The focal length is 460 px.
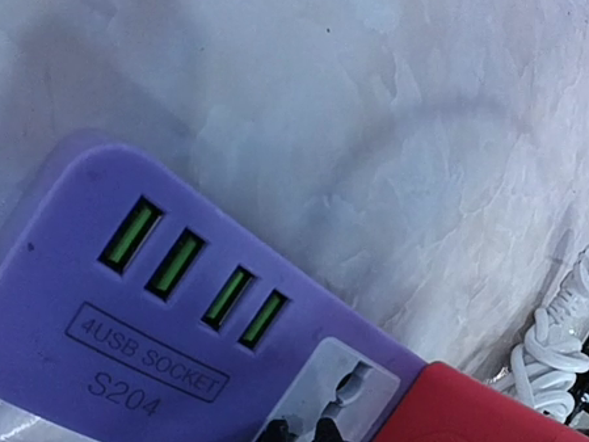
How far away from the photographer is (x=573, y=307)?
0.241 m

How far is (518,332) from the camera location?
9.74 inches

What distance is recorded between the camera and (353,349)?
3.95 inches

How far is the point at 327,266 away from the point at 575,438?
0.086 metres

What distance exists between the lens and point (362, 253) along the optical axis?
14.9 cm

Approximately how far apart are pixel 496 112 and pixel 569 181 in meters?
0.108

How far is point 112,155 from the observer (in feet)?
0.216

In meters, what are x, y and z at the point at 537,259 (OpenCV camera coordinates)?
(0.137, 0.022, 0.237)

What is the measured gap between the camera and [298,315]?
0.090m

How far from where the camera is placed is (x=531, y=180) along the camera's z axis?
211 mm

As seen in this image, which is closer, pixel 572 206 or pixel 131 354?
pixel 131 354

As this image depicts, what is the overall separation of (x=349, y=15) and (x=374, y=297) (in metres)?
0.092

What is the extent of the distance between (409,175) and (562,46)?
0.454 feet

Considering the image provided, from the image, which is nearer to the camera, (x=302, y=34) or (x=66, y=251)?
(x=66, y=251)

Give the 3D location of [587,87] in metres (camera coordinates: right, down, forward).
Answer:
(0.179, -0.080, 0.236)

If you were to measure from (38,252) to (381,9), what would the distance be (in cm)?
11.5

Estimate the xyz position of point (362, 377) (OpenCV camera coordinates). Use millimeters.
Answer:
(16, 37, 105)

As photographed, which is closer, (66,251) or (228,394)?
(66,251)

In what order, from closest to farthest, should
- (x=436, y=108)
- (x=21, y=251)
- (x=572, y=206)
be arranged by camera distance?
(x=21, y=251), (x=436, y=108), (x=572, y=206)

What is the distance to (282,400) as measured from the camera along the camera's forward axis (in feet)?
0.307

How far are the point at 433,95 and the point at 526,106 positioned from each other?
0.239 feet

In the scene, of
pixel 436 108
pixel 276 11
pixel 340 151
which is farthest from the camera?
pixel 436 108

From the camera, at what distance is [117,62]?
0.091 m
